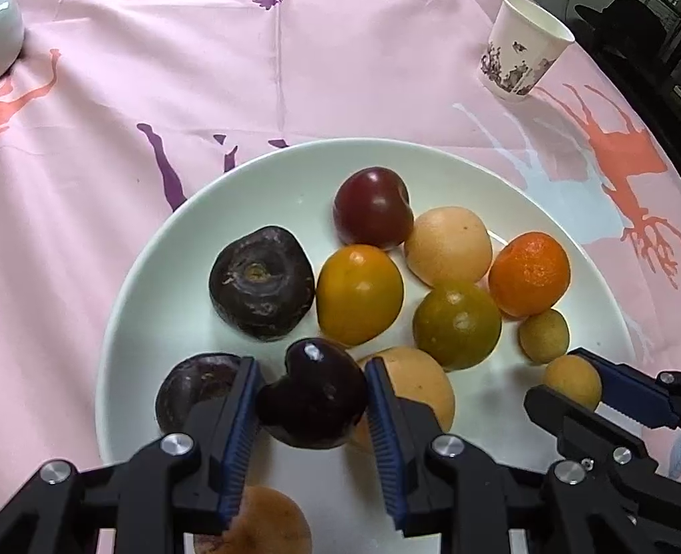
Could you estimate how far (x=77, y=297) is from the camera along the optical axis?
0.550ft

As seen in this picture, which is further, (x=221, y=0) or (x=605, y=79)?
(x=605, y=79)

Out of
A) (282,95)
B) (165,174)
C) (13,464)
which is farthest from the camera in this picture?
(282,95)

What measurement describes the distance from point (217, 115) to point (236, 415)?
0.22m

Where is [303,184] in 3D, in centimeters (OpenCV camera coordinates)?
(-1.8, -4.6, 20.1)

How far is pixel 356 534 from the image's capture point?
14.6cm

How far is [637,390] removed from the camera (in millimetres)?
129

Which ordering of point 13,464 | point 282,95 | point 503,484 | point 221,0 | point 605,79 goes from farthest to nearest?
point 605,79 > point 221,0 > point 282,95 > point 13,464 > point 503,484

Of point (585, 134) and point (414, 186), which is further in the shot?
point (585, 134)

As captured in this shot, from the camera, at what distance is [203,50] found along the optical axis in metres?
0.28

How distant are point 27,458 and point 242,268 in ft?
0.44

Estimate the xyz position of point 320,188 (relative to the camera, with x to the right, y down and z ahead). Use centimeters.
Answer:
(-1.0, -4.5, 20.5)

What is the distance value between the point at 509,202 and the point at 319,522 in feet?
0.63

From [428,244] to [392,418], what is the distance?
0.374ft

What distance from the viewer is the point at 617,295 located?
0.24 meters

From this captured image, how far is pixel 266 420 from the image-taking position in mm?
114

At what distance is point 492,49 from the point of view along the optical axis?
0.30 m

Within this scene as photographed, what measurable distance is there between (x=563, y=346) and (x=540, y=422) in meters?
0.06

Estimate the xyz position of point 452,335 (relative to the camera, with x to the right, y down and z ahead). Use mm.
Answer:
(47, 24, 167)

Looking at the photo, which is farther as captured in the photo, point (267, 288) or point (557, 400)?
point (267, 288)

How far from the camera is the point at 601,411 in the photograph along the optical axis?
182 mm

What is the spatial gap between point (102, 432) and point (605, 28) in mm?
1327

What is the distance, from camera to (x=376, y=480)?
0.16 metres
